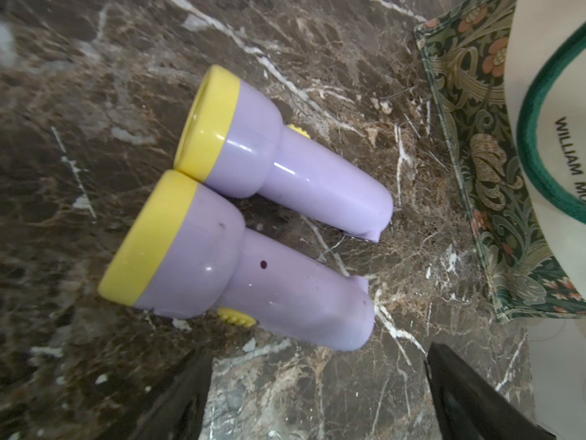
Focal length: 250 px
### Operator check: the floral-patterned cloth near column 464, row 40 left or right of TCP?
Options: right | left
right

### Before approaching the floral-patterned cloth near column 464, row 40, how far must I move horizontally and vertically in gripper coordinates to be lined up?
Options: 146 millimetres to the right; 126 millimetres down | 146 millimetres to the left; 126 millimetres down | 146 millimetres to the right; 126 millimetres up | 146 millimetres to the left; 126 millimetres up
146 millimetres to the right; 126 millimetres up

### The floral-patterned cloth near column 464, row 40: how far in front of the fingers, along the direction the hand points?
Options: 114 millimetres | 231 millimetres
231 millimetres

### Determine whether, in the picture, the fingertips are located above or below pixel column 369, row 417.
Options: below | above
above

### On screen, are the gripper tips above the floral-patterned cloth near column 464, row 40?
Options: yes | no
no

